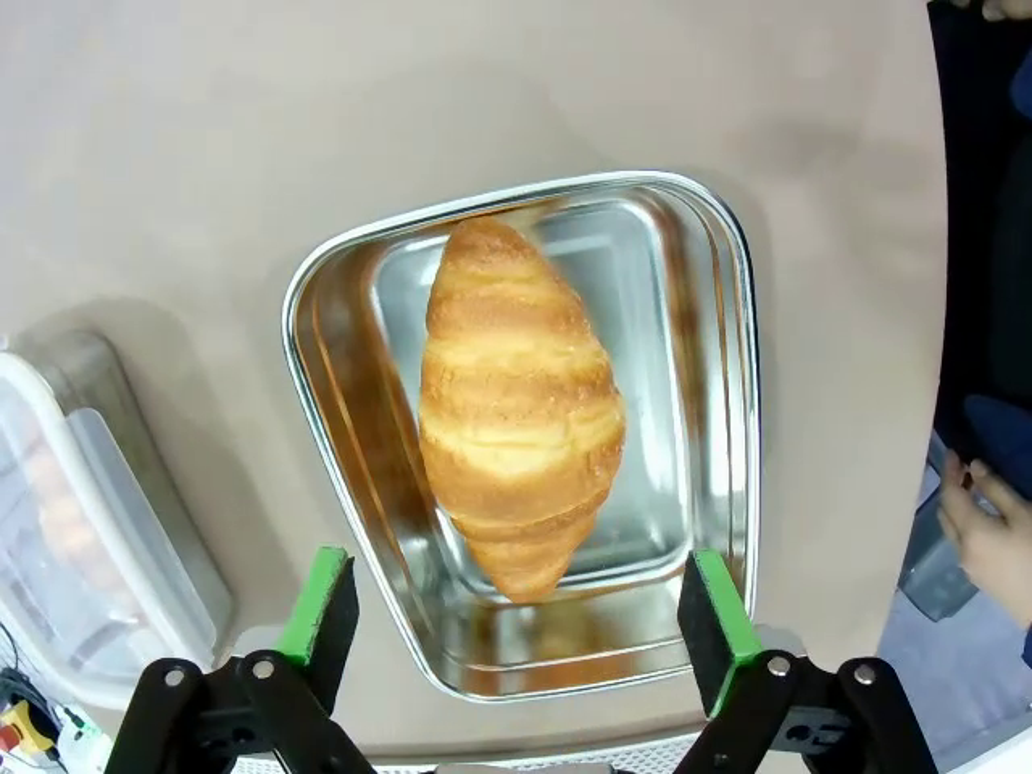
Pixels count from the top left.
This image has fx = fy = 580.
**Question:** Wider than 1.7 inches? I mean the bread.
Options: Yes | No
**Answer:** Yes

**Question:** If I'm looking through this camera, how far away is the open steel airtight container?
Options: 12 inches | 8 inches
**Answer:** 8 inches

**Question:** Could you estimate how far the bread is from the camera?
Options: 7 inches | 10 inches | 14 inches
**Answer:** 7 inches

